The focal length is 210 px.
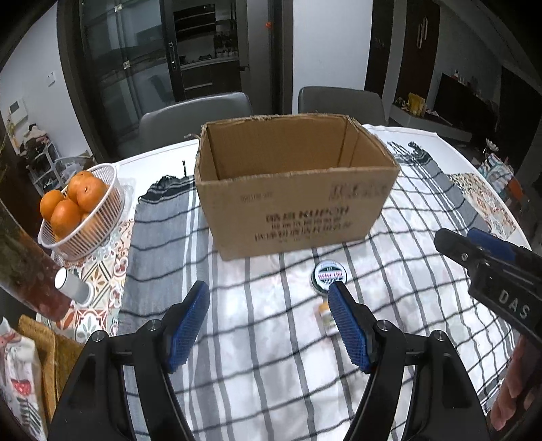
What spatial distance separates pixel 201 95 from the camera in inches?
100.94

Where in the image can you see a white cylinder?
(73, 287)

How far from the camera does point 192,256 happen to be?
305mm

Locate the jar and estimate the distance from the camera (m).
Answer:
(330, 274), 0.264 m

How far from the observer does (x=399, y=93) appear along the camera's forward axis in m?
1.881

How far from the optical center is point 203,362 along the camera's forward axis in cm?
21.0

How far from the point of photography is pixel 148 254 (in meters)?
0.308

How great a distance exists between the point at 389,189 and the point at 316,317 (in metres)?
0.185

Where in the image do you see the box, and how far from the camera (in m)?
(295, 190), 0.203 m

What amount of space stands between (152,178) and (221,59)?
2.940 m

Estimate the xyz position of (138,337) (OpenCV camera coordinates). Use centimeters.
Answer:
(-5.3, 4.3, 6.4)

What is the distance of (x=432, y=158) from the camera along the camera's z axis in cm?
46.8

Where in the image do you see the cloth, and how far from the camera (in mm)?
[271, 322], 245 mm

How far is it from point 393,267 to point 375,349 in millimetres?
270

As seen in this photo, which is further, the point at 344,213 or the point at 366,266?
the point at 366,266

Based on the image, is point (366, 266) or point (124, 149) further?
point (124, 149)

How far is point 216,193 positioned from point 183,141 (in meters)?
0.487

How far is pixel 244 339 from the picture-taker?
0.231m

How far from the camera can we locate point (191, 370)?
0.203 metres

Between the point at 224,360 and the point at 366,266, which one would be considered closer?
the point at 224,360

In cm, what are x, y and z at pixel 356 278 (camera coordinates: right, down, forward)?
(12.7, 6.8, 27.7)
